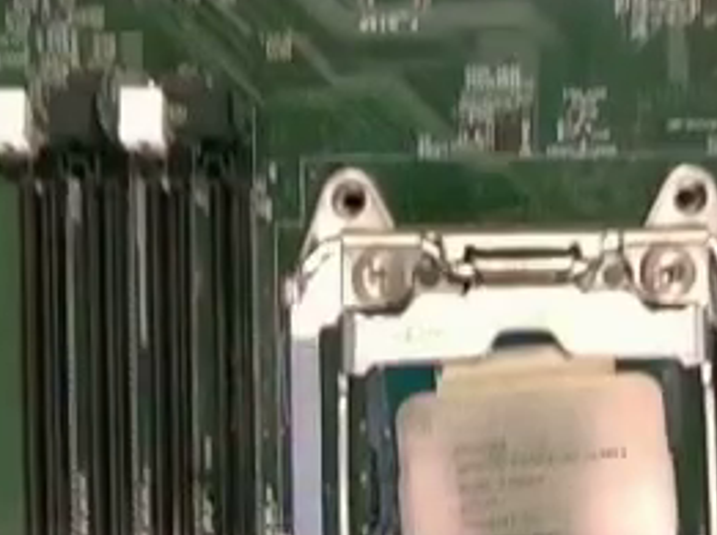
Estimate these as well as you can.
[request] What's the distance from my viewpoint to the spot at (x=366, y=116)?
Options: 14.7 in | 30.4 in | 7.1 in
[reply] 7.1 in
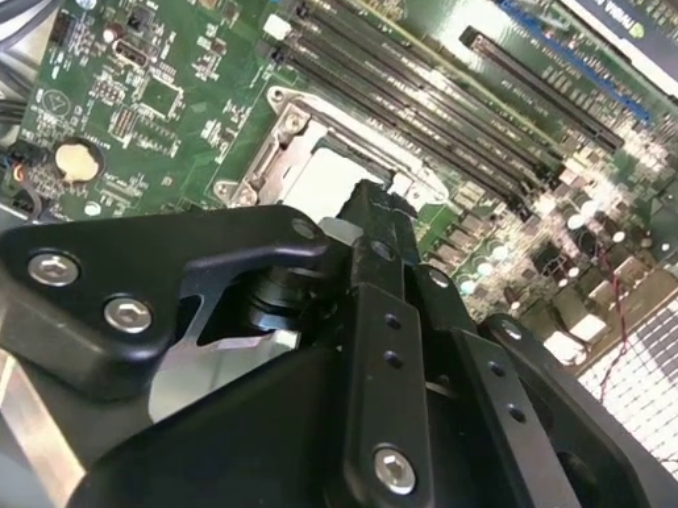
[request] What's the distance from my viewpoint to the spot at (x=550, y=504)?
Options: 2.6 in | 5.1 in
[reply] 2.6 in
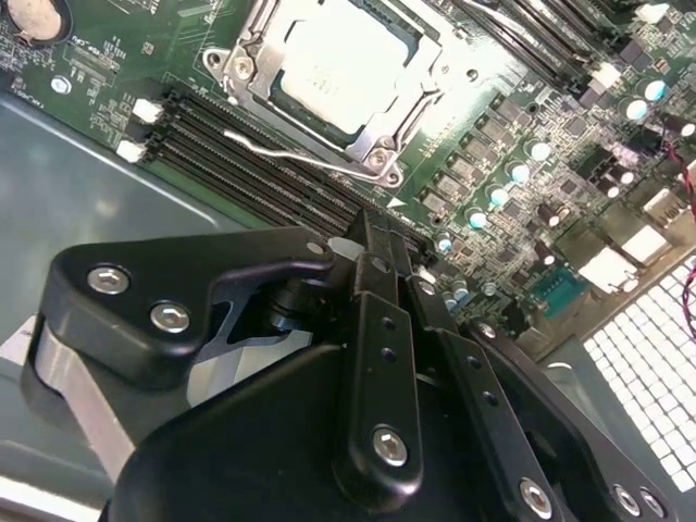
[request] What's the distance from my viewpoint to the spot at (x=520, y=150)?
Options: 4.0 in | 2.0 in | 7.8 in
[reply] 7.8 in
